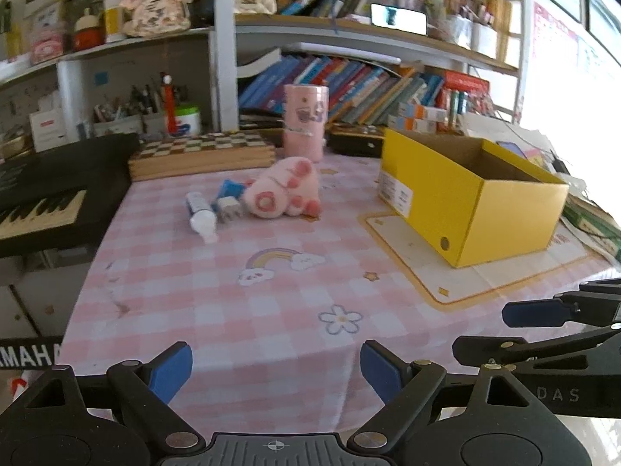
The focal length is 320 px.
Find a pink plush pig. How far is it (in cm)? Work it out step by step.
Pixel: (289, 187)
Edges: (246, 188), (318, 186)
Size in the image = √((318 - 246)² + (188 - 186)²) = 72 px
Real size ≈ 9.9 cm
Distance from the camera = focal length · real size / size in the image = 320 · 9.9 / 72 = 44.0 cm
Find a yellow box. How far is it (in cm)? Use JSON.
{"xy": [475, 201], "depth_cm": 29.8}
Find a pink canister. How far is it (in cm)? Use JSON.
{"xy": [306, 104], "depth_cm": 56.9}
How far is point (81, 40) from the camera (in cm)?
51.2
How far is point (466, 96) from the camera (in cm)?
80.3
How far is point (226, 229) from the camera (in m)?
0.42
